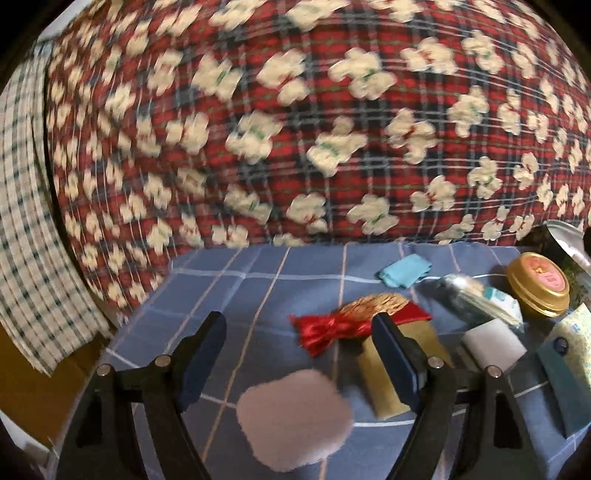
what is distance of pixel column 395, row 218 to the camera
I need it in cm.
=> ~31.8 cm
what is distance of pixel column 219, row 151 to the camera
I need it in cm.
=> ~28.6 cm
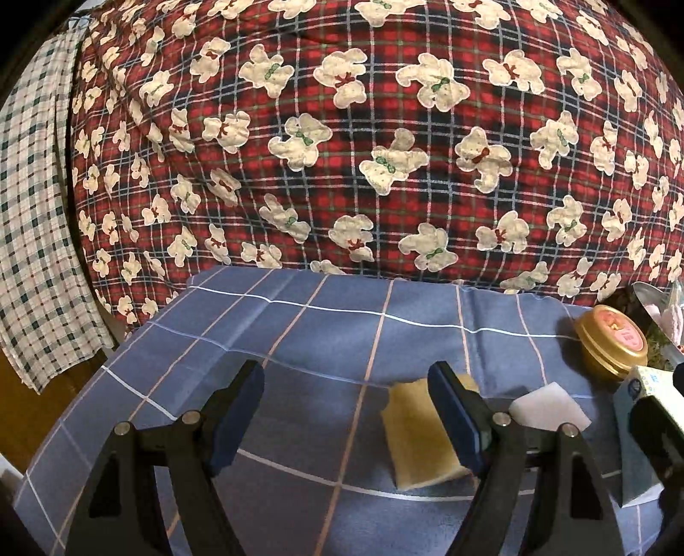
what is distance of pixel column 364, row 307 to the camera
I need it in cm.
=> ~30.3 cm
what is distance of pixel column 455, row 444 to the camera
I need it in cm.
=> ~7.7 cm
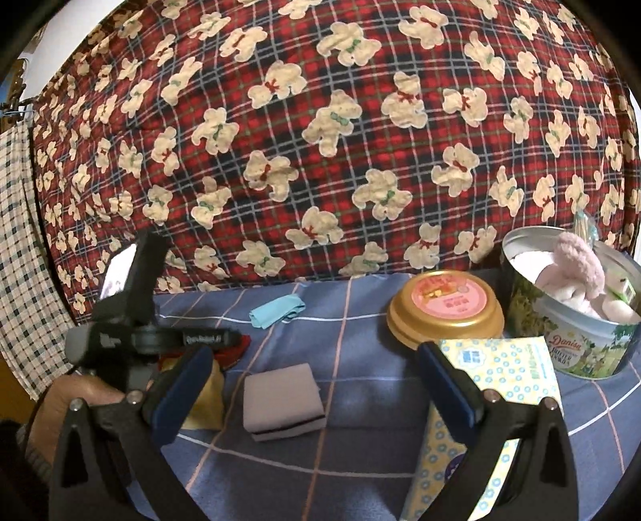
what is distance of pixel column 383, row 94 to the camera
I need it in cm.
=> ~22.8 cm
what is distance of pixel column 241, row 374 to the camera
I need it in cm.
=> ~23.2 cm
